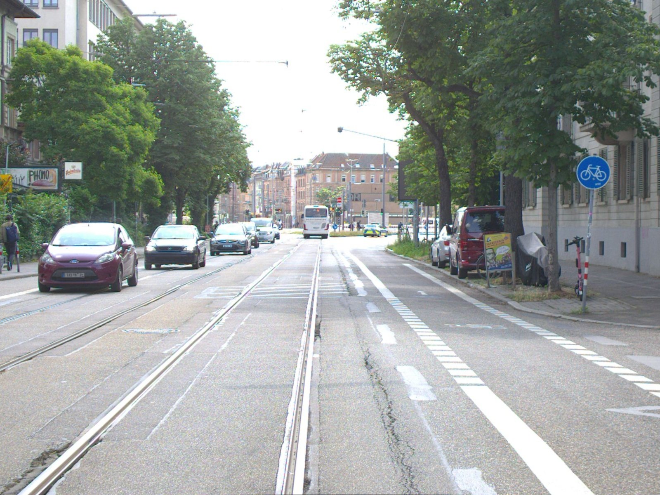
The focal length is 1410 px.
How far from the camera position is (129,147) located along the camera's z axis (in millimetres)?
67330

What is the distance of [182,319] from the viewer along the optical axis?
21492 mm

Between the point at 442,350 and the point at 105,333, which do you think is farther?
the point at 105,333

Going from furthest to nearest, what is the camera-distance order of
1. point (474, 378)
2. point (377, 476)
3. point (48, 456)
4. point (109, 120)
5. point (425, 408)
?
point (109, 120) → point (474, 378) → point (425, 408) → point (48, 456) → point (377, 476)

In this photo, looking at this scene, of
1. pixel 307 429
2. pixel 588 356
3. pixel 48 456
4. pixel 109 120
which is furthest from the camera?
pixel 109 120

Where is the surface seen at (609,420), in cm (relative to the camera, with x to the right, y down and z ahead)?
(218, 134, 1103)

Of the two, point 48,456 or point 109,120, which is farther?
point 109,120

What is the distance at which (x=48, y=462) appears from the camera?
29.1 feet

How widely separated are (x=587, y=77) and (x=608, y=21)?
1265 millimetres

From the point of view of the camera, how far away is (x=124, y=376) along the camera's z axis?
13659 millimetres

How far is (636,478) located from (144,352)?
339 inches

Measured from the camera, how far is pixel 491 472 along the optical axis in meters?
8.56

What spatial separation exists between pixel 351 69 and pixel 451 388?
40.0 m

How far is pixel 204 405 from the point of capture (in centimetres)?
1166

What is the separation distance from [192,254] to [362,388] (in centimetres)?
3141

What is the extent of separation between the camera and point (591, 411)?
37.7 feet

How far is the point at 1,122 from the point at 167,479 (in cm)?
6504

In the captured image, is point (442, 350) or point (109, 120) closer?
point (442, 350)

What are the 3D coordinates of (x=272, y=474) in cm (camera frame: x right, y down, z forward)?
(-34, 135, 844)

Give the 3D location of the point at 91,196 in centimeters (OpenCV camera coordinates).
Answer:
(-1106, -236, 6560)

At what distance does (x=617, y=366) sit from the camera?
15298 millimetres

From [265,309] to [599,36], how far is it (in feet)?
31.5

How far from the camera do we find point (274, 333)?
1902 cm
